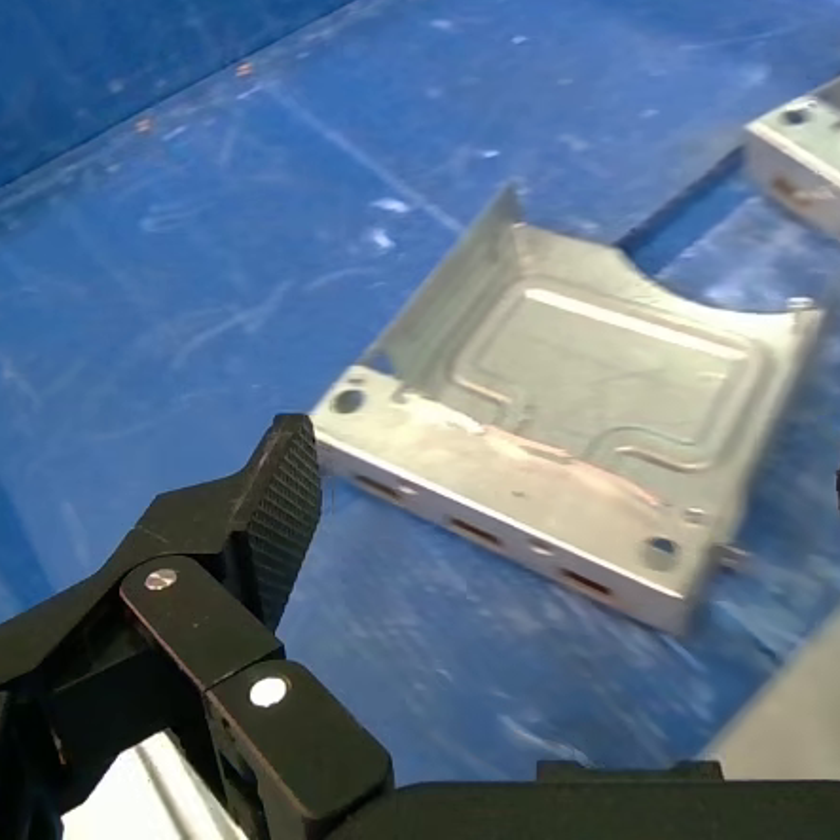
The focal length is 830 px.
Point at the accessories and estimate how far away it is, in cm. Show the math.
Position in the image: (567, 444)
Opposite edges: (403, 308), (751, 474)
Size in pixels = sqrt((751 - 403)^2 + (474 - 308)^2) = 386 px
Actual size ≈ 11.0 cm
Distance = focal length * actual size / size in pixels = 830 * 11.0 / 386 = 23.7 cm
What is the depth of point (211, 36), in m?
0.374
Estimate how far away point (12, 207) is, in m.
0.342
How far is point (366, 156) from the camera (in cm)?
32.5
